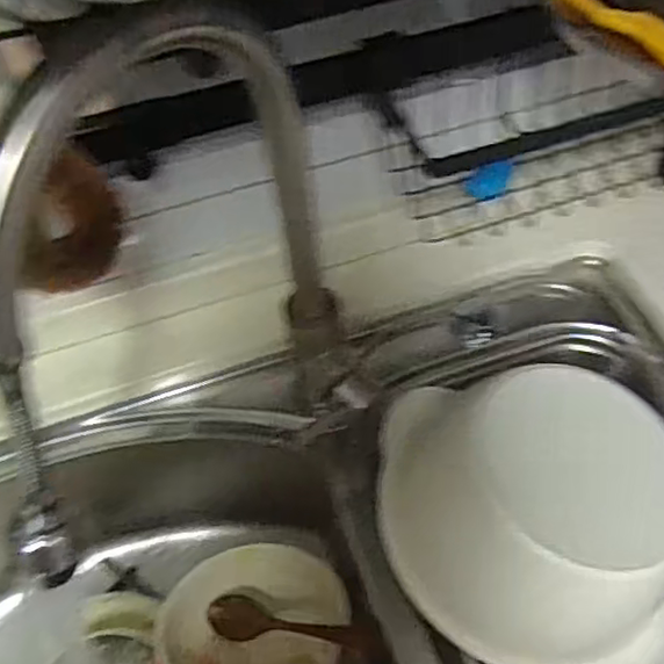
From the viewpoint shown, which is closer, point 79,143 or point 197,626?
point 79,143

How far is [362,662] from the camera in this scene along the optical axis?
663 mm

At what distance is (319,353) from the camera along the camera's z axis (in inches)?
23.24

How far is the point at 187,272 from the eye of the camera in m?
0.650

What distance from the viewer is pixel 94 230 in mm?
494

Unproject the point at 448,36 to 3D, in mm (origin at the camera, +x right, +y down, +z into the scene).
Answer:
(80, -202, 522)

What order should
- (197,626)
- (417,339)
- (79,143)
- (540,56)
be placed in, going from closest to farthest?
(79,143), (540,56), (197,626), (417,339)

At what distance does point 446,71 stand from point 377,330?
0.236 metres

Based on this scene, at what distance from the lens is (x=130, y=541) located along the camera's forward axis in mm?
763

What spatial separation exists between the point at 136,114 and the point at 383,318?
289 millimetres

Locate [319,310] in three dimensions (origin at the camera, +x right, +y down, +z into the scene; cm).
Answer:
(-0.9, -1.6, 56.3)

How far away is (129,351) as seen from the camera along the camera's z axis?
2.164ft

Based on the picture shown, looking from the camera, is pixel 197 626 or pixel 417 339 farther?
pixel 417 339

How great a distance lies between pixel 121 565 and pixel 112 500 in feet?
0.283

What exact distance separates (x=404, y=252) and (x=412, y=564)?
0.926ft

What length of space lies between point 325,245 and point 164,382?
0.185 metres

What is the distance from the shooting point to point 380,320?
2.242 feet

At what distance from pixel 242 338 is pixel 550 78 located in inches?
14.56

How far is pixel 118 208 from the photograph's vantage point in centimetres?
49.7

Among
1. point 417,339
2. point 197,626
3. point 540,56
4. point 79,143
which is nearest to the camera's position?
point 79,143

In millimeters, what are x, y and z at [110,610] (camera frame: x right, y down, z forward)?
(-205, 258, 690)

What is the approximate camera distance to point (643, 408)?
0.527 metres

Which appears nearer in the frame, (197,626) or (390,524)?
(390,524)
